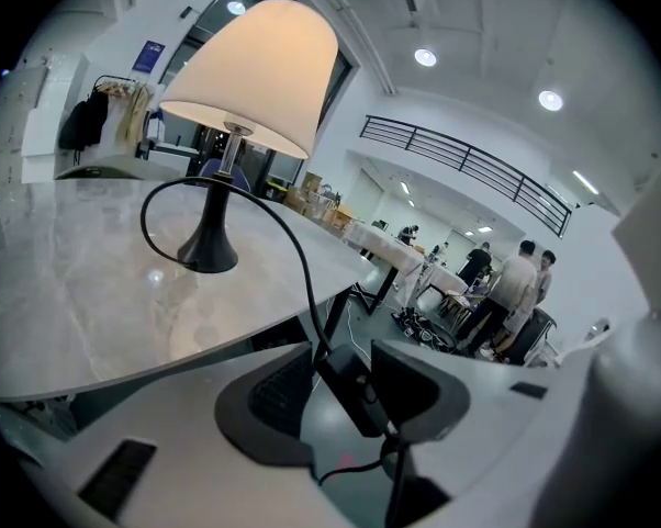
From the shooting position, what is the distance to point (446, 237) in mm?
4263

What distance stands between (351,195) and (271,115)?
18.444 feet

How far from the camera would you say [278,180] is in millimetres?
3882

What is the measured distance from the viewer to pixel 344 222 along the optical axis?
511.7 cm

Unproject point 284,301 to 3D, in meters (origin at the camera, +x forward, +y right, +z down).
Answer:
(0.244, -0.069, 0.056)

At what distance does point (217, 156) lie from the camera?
2.415 meters

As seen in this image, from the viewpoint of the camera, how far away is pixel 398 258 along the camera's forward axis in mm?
1307

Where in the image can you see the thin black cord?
[294,240]

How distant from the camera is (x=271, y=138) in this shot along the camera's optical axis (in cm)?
20.6

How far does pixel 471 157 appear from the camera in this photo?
2.776m

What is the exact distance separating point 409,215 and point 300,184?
11.202 feet

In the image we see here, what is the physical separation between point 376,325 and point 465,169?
421.2 cm

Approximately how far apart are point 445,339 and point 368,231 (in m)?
1.550

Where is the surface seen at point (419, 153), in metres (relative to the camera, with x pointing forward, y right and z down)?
(3.495, 2.289, -2.877)

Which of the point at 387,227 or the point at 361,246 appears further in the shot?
the point at 387,227

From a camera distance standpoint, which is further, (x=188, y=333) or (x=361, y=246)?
(x=361, y=246)

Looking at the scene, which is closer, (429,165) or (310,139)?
(310,139)

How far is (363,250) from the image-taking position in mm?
1610
